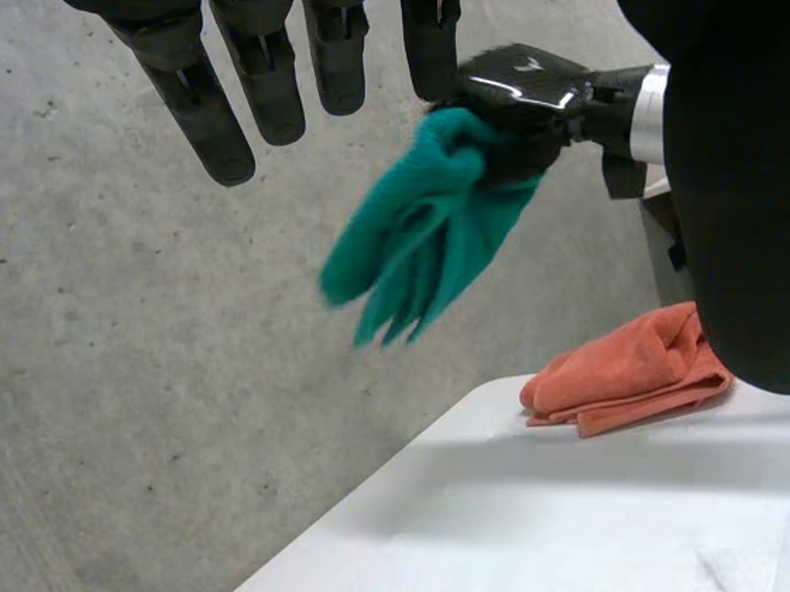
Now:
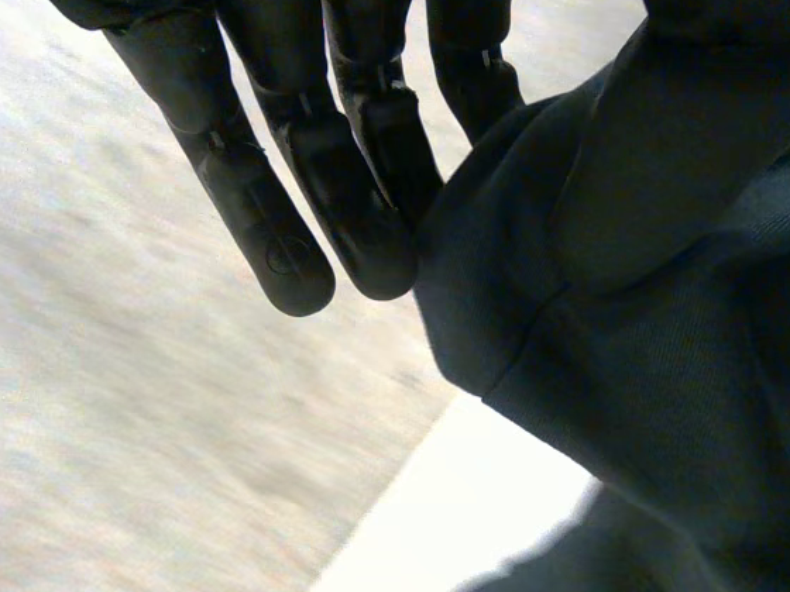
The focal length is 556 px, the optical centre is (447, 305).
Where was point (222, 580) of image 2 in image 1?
out of view
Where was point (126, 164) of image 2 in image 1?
[71, 224]
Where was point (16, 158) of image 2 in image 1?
out of view
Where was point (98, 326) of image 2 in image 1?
out of view
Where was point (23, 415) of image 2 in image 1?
out of view
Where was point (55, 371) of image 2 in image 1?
out of view
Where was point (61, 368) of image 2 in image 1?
out of view
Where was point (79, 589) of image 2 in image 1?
out of view
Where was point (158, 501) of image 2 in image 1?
out of view
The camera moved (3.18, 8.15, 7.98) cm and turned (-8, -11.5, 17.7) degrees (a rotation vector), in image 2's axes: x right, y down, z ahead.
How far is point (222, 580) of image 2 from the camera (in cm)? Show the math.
In image 1: out of view, so can't triangulate
Depth ≈ 50.5 cm
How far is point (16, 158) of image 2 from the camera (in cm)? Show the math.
In image 1: out of view, so can't triangulate
Depth ≈ 51.8 cm
